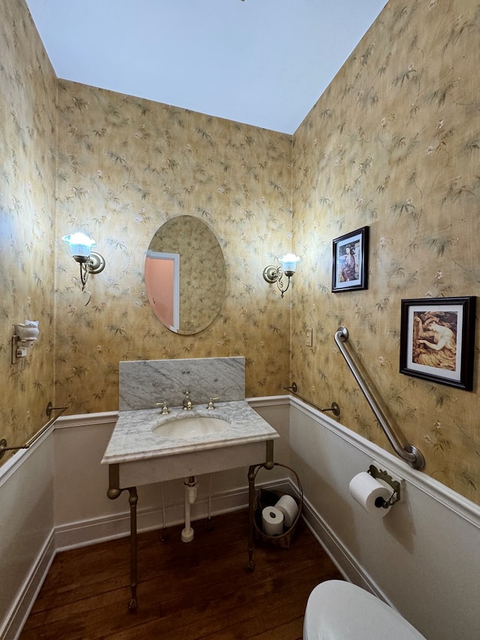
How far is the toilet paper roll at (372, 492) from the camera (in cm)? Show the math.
Endpoints: (350, 480), (389, 508)
Real size ≈ 20.2 cm
Size in the image = √((389 − 350)² + (508 − 480)²) = 48 px
Focal length ≈ 270 px
Distance = focal length × real size / size in the image = 270 × 20.2 / 48 = 113.6 cm
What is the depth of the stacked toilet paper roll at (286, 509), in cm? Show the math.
Endpoints: (280, 497), (293, 523)
Real size ≈ 19.4 cm
Size in the image = √((293 − 280)² + (523 − 497)²) = 29 px
Distance = focal length × real size / size in the image = 270 × 19.4 / 29 = 180.6 cm
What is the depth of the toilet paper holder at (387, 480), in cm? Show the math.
Endpoints: (374, 465), (384, 508)
Real size ≈ 18.8 cm
Size in the image = √((384 − 374)² + (508 − 465)²) = 44 px
Distance = focal length × real size / size in the image = 270 × 18.8 / 44 = 115.4 cm
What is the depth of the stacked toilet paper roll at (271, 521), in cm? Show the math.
Endpoints: (272, 506), (272, 536)
Real size ≈ 18.7 cm
Size in the image = 536 − 506 = 30 px
Distance = focal length × real size / size in the image = 270 × 18.7 / 30 = 168.3 cm
